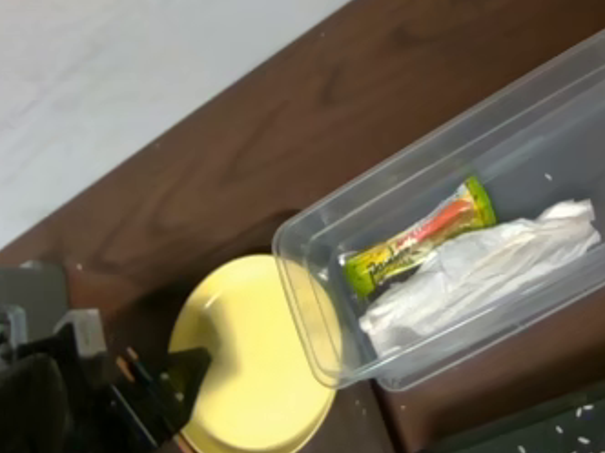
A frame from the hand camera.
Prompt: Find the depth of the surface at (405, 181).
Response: Maybe 18.9 inches.

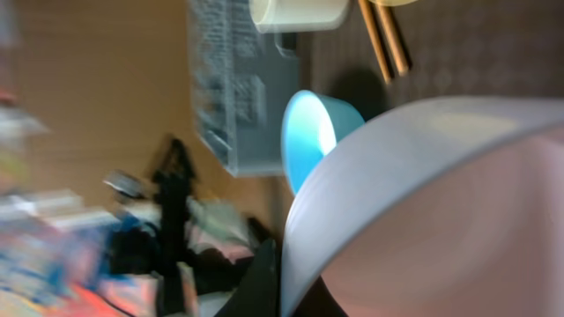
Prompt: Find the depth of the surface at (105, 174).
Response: Maybe 36.2 inches.

